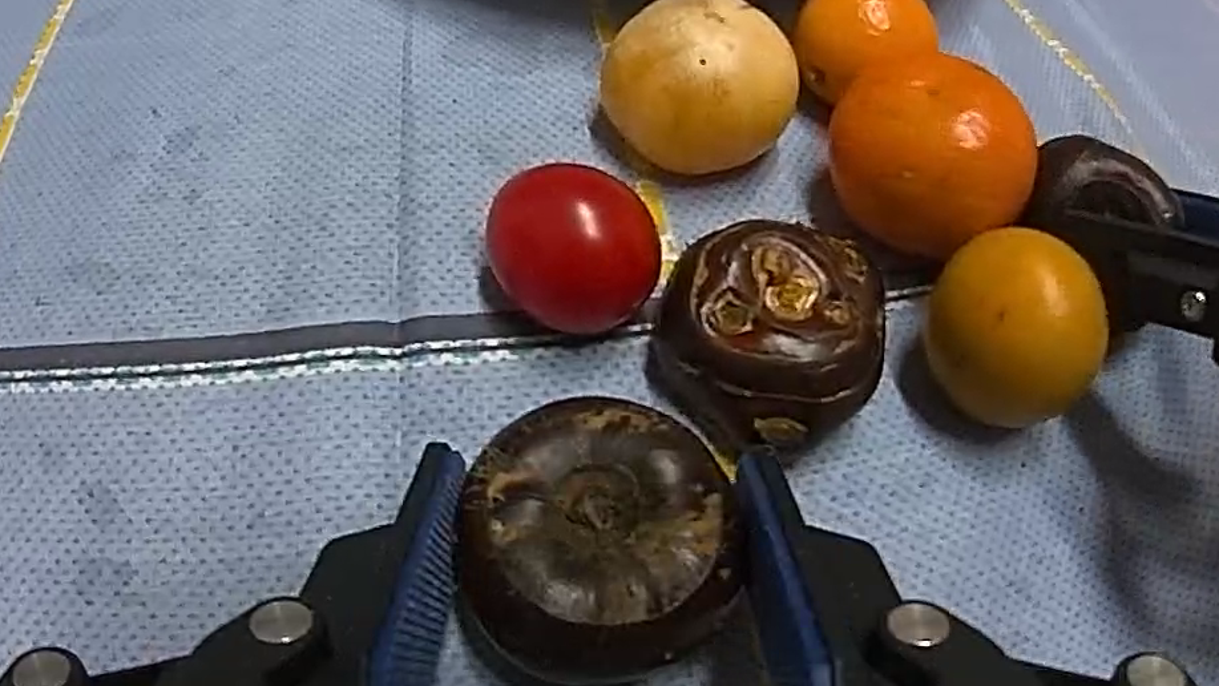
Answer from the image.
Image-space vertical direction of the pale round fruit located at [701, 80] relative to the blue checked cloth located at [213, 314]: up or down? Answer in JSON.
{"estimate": "up"}
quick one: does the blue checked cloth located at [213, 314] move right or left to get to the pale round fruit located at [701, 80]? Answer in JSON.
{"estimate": "right"}
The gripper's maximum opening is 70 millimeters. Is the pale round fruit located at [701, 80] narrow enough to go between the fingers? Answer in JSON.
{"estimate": true}
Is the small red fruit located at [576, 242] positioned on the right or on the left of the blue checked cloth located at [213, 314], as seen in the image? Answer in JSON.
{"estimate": "right"}
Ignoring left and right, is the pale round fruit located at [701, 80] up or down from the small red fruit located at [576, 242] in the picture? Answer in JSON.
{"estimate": "up"}
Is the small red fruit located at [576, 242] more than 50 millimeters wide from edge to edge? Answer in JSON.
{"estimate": false}
